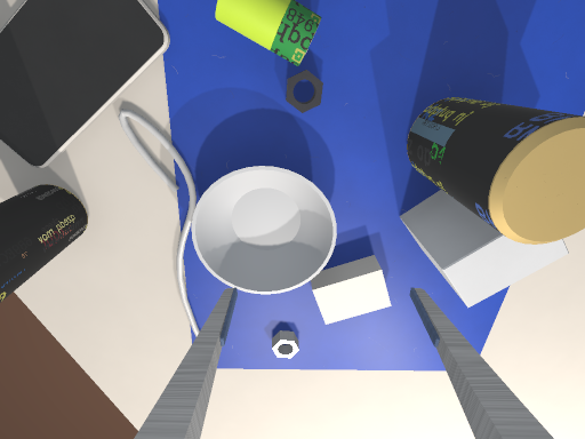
<question>What's the range from the camera to the block at <350, 289>? Tell me briefly.</question>
<answer>Roughly 29.5 centimetres from the viewpoint.</answer>
<question>What's the range from the camera to the box at <473, 248>? Tell me briefly.</question>
<answer>Roughly 21.1 centimetres from the viewpoint.</answer>
<question>What's the range from the camera to the nut at <317, 95>? Tell me briefly.</question>
<answer>Roughly 23.3 centimetres from the viewpoint.</answer>
<question>What's the range from the camera to the bowl at <264, 230>? Tell me briefly.</question>
<answer>Roughly 28.9 centimetres from the viewpoint.</answer>
<question>What's the range from the camera to the battery at <272, 24>? Tell me briefly.</question>
<answer>Roughly 19.7 centimetres from the viewpoint.</answer>
<question>What's the range from the camera to the surface at <150, 344>? Tell me briefly.</question>
<answer>Roughly 35.0 centimetres from the viewpoint.</answer>
<question>What depth does the camera see the surface at <255, 69> at? Tell me briefly.</question>
<answer>I'd estimate 23.6 centimetres.</answer>
<question>Estimate depth: the can at <505, 165>. Tell me briefly.</question>
<answer>The depth is 15.1 centimetres.</answer>
